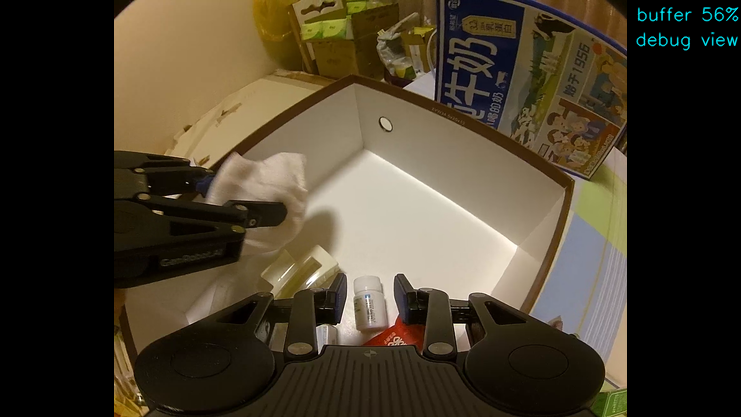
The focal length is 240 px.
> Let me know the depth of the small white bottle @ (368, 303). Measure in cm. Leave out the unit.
18.7
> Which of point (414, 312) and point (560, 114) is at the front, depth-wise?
point (414, 312)
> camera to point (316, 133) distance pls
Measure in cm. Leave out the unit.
23.7
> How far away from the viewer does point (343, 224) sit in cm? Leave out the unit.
25.5
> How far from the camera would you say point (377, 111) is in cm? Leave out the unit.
23.8
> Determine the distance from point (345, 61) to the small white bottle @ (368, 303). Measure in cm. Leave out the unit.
100.7
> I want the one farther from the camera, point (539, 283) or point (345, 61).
point (345, 61)
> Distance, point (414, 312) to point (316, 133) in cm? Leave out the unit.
20.7
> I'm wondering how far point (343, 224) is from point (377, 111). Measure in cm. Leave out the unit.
12.7
